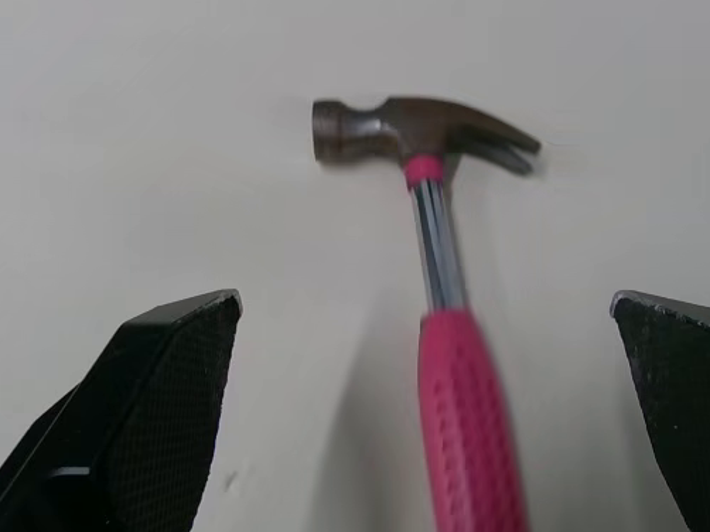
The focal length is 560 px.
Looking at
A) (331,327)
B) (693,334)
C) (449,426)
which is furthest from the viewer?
(331,327)

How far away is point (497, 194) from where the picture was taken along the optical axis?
0.18 m

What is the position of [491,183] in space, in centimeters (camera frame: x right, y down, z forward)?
(4.5, -2.7, 18.0)

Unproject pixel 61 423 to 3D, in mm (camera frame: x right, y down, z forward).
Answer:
(-32, 17, 62)

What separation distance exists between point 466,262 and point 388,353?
3.7 cm

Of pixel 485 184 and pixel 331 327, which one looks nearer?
pixel 331 327

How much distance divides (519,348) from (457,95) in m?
0.10

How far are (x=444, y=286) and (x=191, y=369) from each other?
9.0cm

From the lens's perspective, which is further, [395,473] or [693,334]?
[395,473]

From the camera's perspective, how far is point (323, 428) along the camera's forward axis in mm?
142

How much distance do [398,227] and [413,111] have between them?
0.127 ft

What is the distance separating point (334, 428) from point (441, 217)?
0.07 m

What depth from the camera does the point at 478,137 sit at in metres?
0.18

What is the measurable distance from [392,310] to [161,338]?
9.2cm

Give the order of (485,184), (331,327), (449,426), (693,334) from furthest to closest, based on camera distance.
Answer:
(485,184) > (331,327) > (449,426) > (693,334)

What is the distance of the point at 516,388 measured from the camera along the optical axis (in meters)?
0.15

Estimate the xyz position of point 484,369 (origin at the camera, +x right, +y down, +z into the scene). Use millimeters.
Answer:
(33, 26, 139)

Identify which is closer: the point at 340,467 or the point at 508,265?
the point at 340,467

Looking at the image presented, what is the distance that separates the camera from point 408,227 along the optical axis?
6.75 inches

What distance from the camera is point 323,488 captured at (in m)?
0.14

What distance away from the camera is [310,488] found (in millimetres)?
135

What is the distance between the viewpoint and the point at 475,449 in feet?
0.42

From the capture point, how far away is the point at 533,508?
134mm
